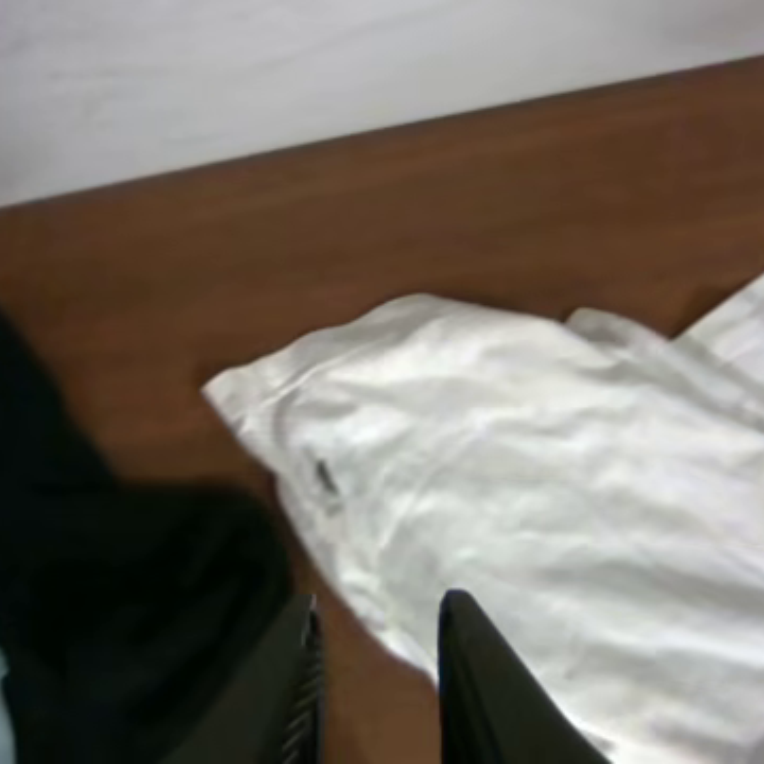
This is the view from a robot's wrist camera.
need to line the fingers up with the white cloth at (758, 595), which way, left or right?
My answer: right.
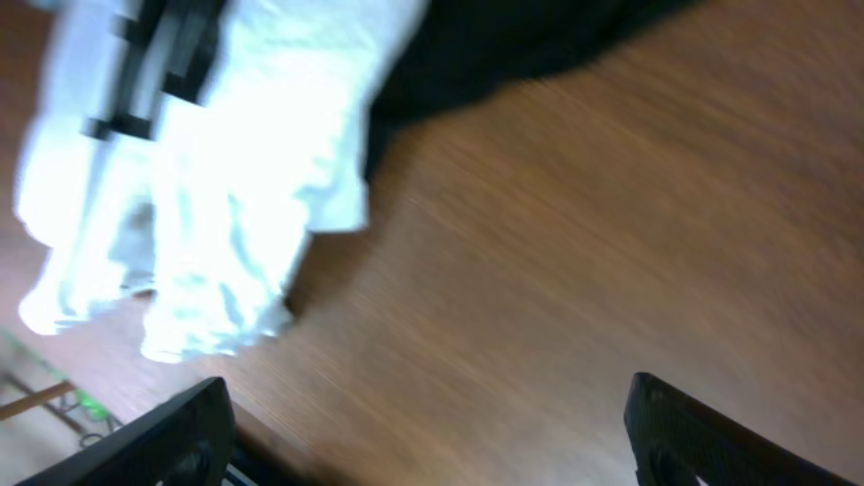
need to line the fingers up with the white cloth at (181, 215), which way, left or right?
My answer: left.
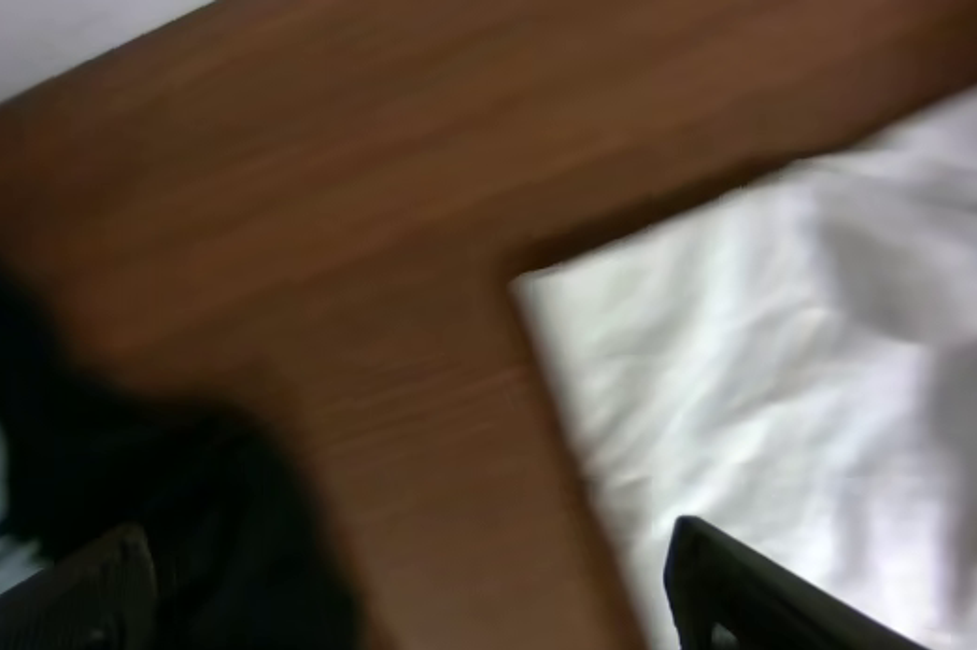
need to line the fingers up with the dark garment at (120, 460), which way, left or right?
My answer: left.
